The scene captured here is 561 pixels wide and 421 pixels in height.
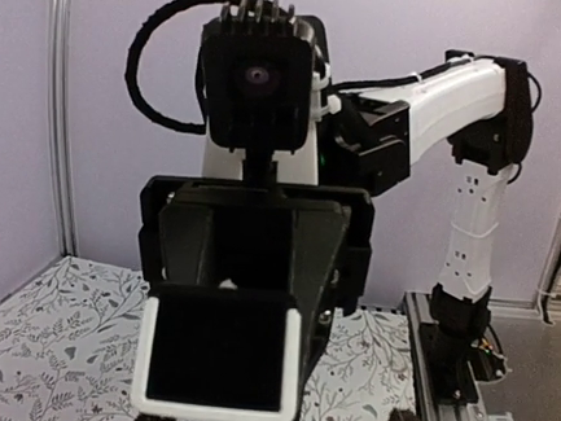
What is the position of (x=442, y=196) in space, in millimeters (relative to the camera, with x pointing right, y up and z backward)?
(296, 26, -772)

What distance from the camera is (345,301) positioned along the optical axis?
203 millimetres

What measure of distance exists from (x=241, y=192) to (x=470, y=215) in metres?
0.411

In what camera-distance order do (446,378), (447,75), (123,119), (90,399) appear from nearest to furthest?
(447,75), (90,399), (446,378), (123,119)

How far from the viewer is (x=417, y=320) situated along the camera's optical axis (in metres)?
0.756

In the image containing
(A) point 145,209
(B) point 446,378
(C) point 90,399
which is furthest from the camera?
(B) point 446,378

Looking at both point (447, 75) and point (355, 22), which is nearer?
point (447, 75)

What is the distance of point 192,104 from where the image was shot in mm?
782

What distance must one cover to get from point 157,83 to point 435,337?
653 millimetres

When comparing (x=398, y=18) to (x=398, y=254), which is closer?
(x=398, y=18)

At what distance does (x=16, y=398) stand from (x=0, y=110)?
0.479 meters

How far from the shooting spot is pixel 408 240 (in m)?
0.811

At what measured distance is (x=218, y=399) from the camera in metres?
0.074

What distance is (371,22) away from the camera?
688mm

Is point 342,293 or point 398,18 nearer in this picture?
point 342,293

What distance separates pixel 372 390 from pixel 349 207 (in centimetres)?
47.3

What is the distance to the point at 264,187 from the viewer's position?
18.9 centimetres

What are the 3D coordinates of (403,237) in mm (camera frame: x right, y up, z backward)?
(231, -51, -810)

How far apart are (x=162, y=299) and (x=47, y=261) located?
91.4cm

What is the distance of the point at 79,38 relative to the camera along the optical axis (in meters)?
0.771

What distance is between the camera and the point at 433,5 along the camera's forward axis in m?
0.660

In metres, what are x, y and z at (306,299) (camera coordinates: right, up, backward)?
(0.008, -0.028, -0.139)

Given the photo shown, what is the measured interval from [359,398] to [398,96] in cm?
42.1
